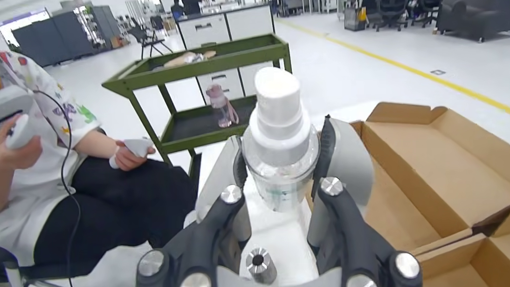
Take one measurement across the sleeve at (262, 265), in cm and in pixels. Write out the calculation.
True size ≈ 3.7 cm
Edge pixels: (249, 273), (272, 261)
Apparent size = √((272 − 249)² + (273 − 261)²) = 26 px
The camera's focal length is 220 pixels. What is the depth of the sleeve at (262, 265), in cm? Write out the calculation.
Depth = focal length × true size ÷ apparent size = 220 × 3.7 ÷ 26 = 31.3 cm
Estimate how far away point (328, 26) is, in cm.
468.8
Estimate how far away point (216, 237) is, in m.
0.073
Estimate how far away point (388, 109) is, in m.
0.533
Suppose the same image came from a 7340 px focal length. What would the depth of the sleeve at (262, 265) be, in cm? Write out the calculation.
Depth = focal length × true size ÷ apparent size = 7340 × 3.7 ÷ 26 = 1044.5 cm
